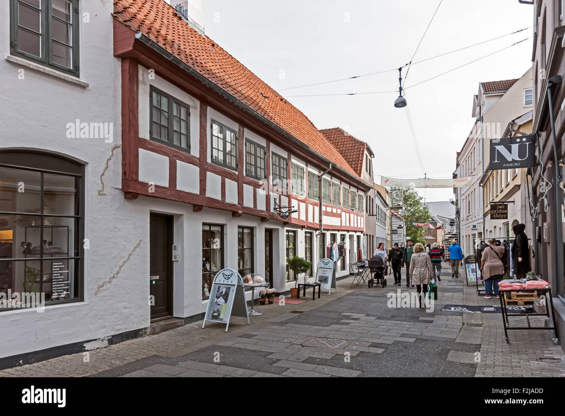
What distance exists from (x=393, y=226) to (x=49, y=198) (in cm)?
4947

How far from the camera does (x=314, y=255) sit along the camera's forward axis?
59.3 feet

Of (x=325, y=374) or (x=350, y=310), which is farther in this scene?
(x=350, y=310)

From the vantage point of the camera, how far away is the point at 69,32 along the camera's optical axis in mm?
6926

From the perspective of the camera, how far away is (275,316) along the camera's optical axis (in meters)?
10.2

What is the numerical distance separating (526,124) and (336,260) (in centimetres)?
906

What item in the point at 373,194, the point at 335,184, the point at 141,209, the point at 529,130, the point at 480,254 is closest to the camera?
the point at 141,209

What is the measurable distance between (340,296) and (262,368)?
8.61 meters

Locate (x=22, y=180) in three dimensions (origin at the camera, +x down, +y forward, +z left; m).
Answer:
(-0.39, 6.25, 3.71)

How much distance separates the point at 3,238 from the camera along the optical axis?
598 centimetres

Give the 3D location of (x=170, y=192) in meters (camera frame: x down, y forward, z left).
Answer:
(-0.31, 8.59, 2.20)

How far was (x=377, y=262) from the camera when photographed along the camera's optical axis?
16.5 metres

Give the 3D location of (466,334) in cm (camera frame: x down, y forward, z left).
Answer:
(230, 796, -335)

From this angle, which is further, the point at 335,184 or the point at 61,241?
the point at 335,184

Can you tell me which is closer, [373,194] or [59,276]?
[59,276]

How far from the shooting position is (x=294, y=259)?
13641mm

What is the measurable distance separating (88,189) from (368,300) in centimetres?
876

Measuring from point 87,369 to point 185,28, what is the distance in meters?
9.78

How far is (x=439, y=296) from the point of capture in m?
13.8

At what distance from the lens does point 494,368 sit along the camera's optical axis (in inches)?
223

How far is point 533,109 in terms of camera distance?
11531 millimetres

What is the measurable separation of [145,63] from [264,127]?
5273 millimetres

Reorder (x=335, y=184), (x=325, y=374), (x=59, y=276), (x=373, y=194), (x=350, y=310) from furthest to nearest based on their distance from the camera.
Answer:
1. (x=373, y=194)
2. (x=335, y=184)
3. (x=350, y=310)
4. (x=59, y=276)
5. (x=325, y=374)
